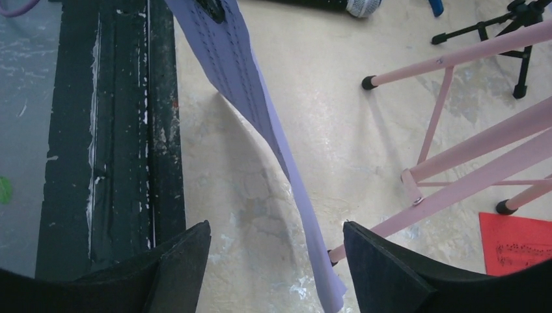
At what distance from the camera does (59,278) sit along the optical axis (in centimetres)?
29.0

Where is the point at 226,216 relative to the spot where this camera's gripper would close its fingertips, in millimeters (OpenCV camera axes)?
(-63, 32, 194)

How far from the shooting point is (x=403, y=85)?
1.436ft

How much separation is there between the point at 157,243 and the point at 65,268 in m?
0.092

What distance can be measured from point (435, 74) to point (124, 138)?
0.471 m

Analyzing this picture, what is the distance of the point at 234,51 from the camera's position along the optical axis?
235mm

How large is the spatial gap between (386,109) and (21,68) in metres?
0.495

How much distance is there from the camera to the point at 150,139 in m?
0.358

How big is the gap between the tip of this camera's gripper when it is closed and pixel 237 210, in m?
0.206

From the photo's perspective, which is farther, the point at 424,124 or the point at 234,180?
the point at 424,124

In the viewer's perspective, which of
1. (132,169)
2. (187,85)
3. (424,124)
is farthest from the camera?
(424,124)

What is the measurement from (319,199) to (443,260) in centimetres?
17.7

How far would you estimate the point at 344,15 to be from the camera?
46.6cm

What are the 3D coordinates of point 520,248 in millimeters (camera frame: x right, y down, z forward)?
(323, 119, 376)

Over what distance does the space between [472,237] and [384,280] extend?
0.364m

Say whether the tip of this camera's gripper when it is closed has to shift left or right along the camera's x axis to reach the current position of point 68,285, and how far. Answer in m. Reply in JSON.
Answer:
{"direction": "left", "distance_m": 0.034}

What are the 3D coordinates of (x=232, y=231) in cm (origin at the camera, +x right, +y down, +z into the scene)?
(-5.7, 8.4, 33.6)

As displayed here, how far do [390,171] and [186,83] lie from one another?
30.6 cm

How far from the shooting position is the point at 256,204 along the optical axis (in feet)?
1.147

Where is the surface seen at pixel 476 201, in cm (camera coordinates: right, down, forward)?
(27.2, 5.7, 39.0)

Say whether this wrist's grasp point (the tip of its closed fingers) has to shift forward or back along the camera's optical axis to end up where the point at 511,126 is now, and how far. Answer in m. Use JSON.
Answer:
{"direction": "forward", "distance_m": 0.066}

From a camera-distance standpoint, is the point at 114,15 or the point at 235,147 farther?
the point at 114,15

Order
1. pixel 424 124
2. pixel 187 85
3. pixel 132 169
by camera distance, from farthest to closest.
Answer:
pixel 424 124 → pixel 187 85 → pixel 132 169

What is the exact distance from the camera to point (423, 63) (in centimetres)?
29.7

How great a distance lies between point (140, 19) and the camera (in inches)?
16.14

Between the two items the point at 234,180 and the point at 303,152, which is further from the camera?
the point at 303,152

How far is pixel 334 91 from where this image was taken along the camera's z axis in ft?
1.368
